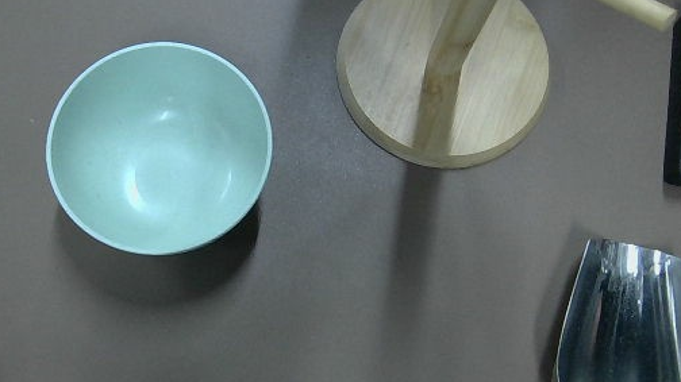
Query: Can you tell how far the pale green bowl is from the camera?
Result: ~42.1 centimetres
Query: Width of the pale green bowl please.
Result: ~13.4 centimetres
